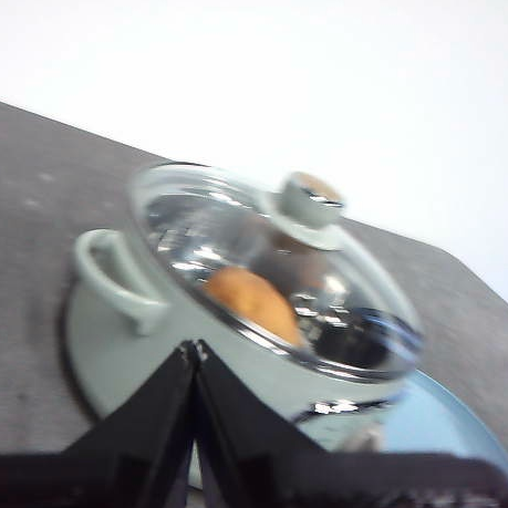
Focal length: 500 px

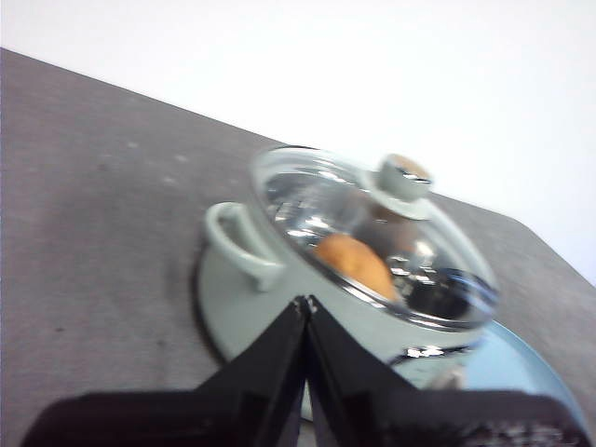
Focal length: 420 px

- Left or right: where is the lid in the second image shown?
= right
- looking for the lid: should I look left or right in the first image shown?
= right
